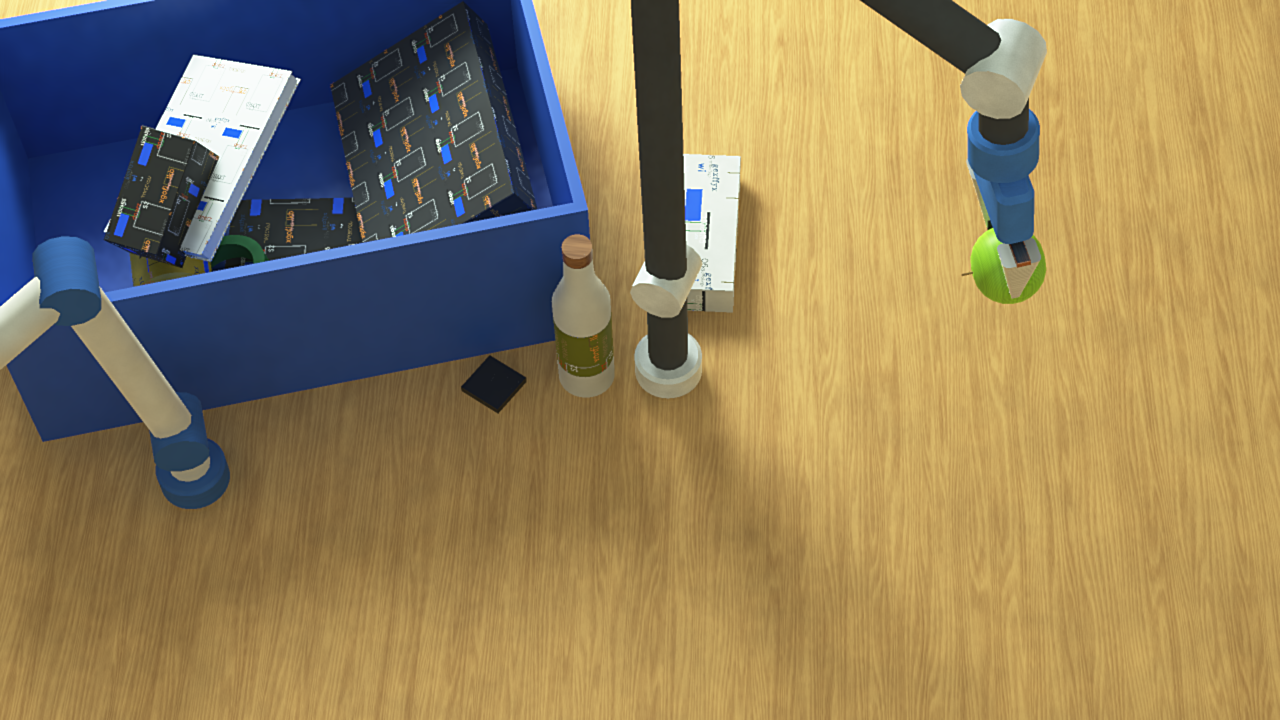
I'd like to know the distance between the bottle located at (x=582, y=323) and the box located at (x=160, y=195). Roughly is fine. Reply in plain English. Measured point to point, the bottle located at (x=582, y=323) and the box located at (x=160, y=195) are 45 cm apart.
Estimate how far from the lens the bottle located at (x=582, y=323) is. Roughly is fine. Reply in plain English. The distance between the lens and the bottle located at (x=582, y=323) is 226 cm.
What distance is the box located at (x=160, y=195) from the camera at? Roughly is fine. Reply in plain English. The box located at (x=160, y=195) lies at roughly 227 cm from the camera.
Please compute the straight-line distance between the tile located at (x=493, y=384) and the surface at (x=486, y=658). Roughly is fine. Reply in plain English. The estimated distance from the surface at (x=486, y=658) to the tile located at (x=493, y=384) is 32 cm.
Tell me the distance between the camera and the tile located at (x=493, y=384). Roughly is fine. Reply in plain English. The camera depth at the tile located at (x=493, y=384) is 238 cm.
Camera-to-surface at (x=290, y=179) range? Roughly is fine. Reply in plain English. The surface at (x=290, y=179) has a depth from the camera of 254 cm.
